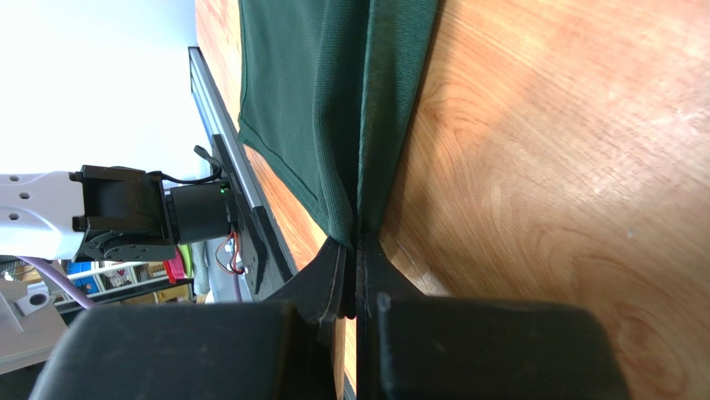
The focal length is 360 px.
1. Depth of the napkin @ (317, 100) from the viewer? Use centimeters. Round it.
approximately 15 cm
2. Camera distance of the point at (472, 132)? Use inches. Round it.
approximately 4 in
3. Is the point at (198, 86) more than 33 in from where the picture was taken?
nope
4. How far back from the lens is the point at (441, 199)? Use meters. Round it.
approximately 0.12 m
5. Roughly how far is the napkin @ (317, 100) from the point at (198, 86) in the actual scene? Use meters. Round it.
approximately 0.46 m
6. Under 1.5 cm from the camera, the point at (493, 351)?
nope
